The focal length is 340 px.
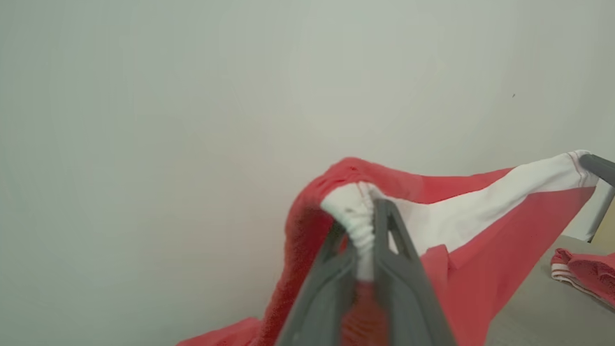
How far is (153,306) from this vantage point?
33.8 centimetres

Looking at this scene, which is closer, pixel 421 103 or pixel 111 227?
pixel 111 227

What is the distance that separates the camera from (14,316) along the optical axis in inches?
11.11

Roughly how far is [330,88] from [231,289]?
0.781ft

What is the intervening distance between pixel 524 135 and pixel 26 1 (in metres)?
0.656

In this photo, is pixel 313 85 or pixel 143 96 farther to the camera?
pixel 313 85

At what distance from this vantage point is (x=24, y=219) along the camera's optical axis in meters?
0.266

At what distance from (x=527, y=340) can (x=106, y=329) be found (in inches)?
14.97

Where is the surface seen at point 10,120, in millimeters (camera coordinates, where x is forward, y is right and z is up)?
(245, -191, 33)

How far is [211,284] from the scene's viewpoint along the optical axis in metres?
0.361

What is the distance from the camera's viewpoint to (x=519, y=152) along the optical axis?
58.1 cm

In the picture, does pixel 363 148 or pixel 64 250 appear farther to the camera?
pixel 363 148

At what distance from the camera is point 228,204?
0.340m

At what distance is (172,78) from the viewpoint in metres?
0.282

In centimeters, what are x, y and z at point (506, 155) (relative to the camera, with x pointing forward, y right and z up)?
(56.3, 35.3, 3.3)

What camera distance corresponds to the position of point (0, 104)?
0.788 feet

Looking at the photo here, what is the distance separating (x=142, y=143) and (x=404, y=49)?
0.279 m
